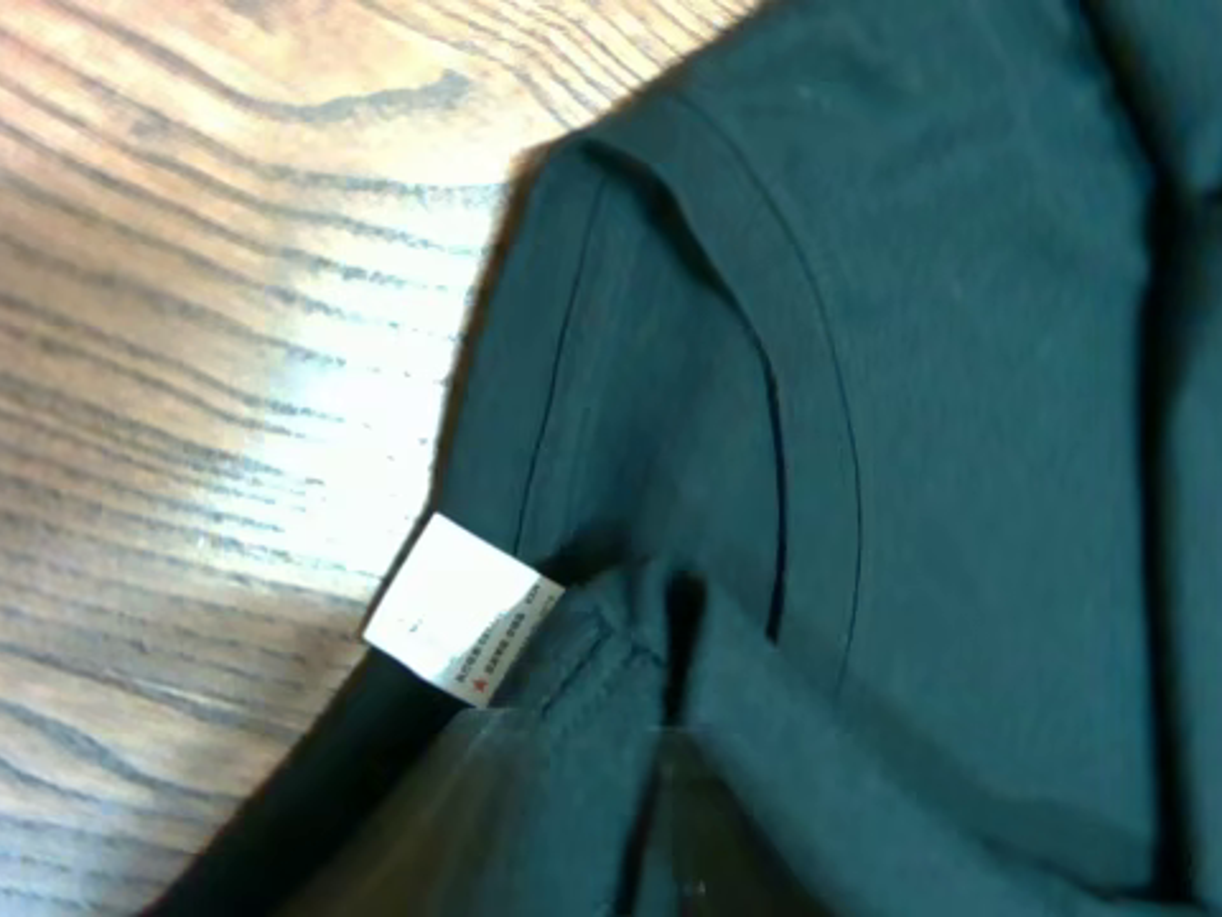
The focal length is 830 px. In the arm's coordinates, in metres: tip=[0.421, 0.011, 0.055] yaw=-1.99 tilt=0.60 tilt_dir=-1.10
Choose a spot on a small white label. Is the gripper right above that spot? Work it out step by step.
Small white label: at (464, 607)
Spot straight below the gripper: (456, 646)
Offset right in the picture ≈ 0.001 m
Offset up in the picture ≈ 0.007 m
Picture right, in the arm's axes = (cos(yaw), sin(yaw)) = (cos(-1.99), sin(-1.99)) = (-0.407, -0.913)
Picture up, in the arm's axes = (-sin(yaw), cos(yaw)) = (0.913, -0.407)
Move = offset right · picture right + offset up · picture up = 0.001 · (-0.407, -0.913) + 0.007 · (0.913, -0.407) = (0.006, -0.004) m
New position = tip + move = (0.421, 0.011) + (0.006, -0.004) = (0.427, 0.007) m
Distance to move = √(0.006² + (-0.004)²) = 0.007 m
Lined up (within 0.02 m)? 0.007 < 0.02, so yes
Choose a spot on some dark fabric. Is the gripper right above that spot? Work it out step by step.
Dark fabric: at (938, 357)
Spot straight below the gripper: (456, 646)
Offset right in the picture ≈ 0.115 m
Offset up in the picture ≈ 0.059 m
Picture right, in the arm's axes = (cos(yaw), sin(yaw)) = (cos(-1.99), sin(-1.99)) = (-0.407, -0.913)
Picture up, in the arm's axes = (-sin(yaw), cos(yaw)) = (0.913, -0.407)
Move = offset right · picture right + offset up · picture up = 0.115 · (-0.407, -0.913) + 0.059 · (0.913, -0.407) = (0.007, -0.129) m
New position = tip + move = (0.421, 0.011) + (0.007, -0.129) = (0.428, -0.118) m
Distance to move = √(0.007² + (-0.129)²) = 0.129 m
Lined up (within 0.02 m)? 0.129 ≥ 0.02, so no
